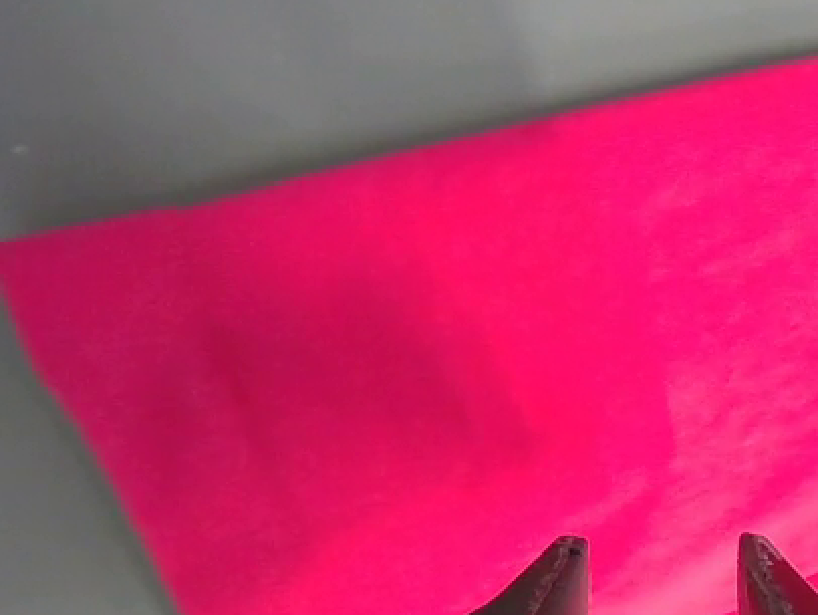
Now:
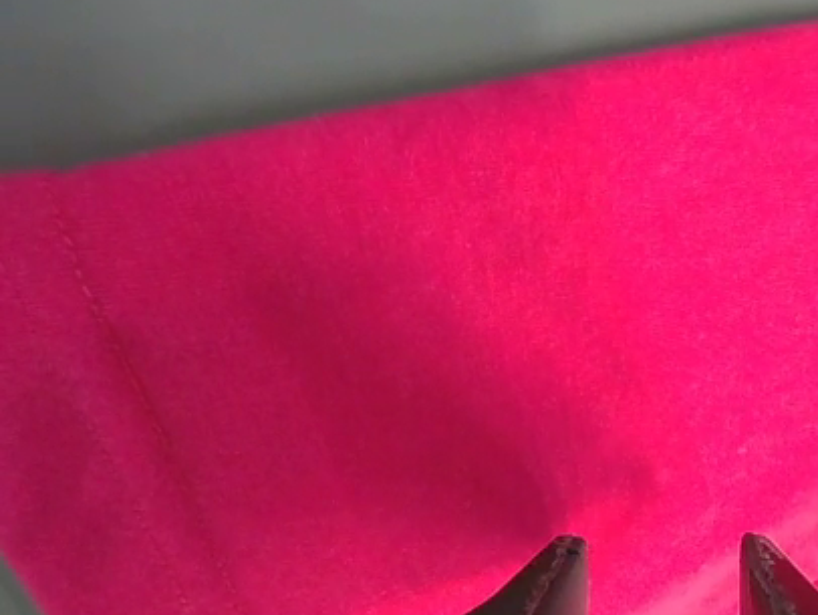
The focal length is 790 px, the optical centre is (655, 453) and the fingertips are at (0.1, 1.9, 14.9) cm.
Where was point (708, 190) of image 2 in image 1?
[705, 208]
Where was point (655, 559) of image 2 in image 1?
[673, 540]
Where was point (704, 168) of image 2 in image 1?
[700, 189]
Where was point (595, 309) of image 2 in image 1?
[610, 314]
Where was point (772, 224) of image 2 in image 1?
[766, 237]
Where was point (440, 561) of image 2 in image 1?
[479, 537]
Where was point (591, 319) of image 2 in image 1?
[606, 323]
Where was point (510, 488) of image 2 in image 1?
[538, 474]
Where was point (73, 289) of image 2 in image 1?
[191, 298]
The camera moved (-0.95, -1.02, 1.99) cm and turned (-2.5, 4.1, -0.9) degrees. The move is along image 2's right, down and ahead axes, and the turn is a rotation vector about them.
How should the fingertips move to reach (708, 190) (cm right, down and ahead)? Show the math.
Same point in image 1: (705, 208)
Lens distortion: small
Corrected for the turn = (705, 208) rotated by (2.5, -4.1, 0.9) degrees = (653, 171)
Shift in x = 653 − 708 = -55 px
Pixels from centre = 653 − 655 = -2 px
Depth = (focal length × move right − pixels from centre × move ahead) ÷ shift = (790 × (-0.95) − (-2) × 1.99) ÷ (-55) = (-750.5 − (-3.98)) ÷ (-55) = -746.52 ÷ (-55) = 13.6 cm
Right of the camera = (x − centre x) × depth ÷ focal length = (708 − 655) × 13.6 ÷ 790 = 0.9 cm
Down from the camera = (y − centre y) × depth ÷ focal length = (190 − 453) × 13.6 ÷ 790 = -4.5 cm
Offset = (right, down, depth) − fingertips = (0.9, -4.5, 13.6) − (0.1, 1.9, 14.9) = (0.8, -6.4, -1.3) cm
Would closing now pinch that exact spot? no
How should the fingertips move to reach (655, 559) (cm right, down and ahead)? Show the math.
Same point in image 1: (673, 540)
Lens distortion: small
Corrected for the turn = (673, 540) rotated by (2.5, -4.1, 0.9) degrees = (615, 505)
Shift in y = 505 − 559 = -54 px
Pixels from centre = 505 − 453 = 52 px
Depth = (focal length × move down − pixels from centre × move ahead) ÷ shift = (790 × (-1.02) − 52 × 1.99) ÷ (-54) = (-805.8 − 103.48) ÷ (-54) = -909.28 ÷ (-54) = 16.8 cm
Right of the camera = (x − centre x) × depth ÷ focal length = (655 − 655) × 16.8 ÷ 790 = 0.0 cm
Down from the camera = (y − centre y) × depth ÷ focal length = (559 − 453) × 16.8 ÷ 790 = 2.3 cm
Offset = (right, down, depth) − fingertips = (0.0, 2.3, 16.8) − (0.1, 1.9, 14.9) = (-0.1, 0.4, 1.9) cm
Would closing now pinch that exact spot? maybe
